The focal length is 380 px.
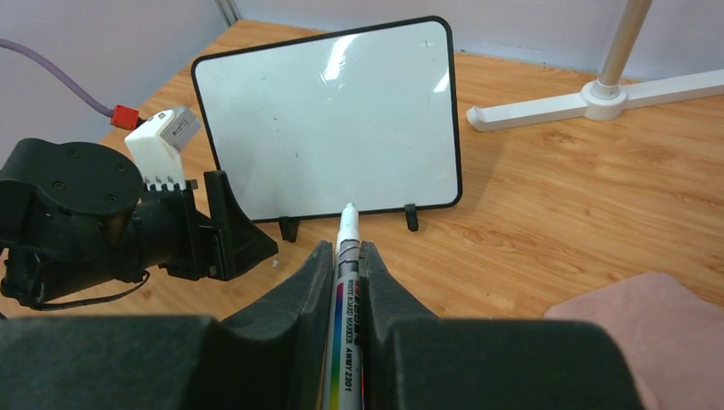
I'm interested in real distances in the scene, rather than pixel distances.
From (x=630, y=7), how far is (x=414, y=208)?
33.1cm

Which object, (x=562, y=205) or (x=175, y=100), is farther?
(x=175, y=100)

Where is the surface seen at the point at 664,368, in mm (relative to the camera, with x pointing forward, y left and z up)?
(326, -259, -140)

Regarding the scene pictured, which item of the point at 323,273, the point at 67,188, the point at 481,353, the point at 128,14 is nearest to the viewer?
the point at 481,353

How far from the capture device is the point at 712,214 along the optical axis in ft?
1.38

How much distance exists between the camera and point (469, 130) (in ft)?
1.83

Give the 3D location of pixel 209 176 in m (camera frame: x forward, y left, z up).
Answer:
(0.332, 0.132, 0.025)

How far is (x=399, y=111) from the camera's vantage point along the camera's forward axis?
42.2 cm

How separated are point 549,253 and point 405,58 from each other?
0.27 m

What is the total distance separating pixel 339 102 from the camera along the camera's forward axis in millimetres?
428

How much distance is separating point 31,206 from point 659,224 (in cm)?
56.5

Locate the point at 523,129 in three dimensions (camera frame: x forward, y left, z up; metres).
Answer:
(0.541, -0.230, 0.107)

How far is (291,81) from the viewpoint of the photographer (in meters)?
0.43

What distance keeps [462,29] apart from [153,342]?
2.387 ft

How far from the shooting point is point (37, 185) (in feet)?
0.69

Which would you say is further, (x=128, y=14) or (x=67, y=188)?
(x=128, y=14)

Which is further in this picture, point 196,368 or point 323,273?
point 323,273

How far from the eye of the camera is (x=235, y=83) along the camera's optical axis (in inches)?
17.24

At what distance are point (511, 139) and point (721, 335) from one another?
307 millimetres

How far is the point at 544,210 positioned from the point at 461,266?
126 mm

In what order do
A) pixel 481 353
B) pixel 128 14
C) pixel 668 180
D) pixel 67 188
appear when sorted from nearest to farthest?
pixel 481 353 < pixel 67 188 < pixel 668 180 < pixel 128 14

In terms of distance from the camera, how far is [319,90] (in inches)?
16.82

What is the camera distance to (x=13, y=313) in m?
0.51
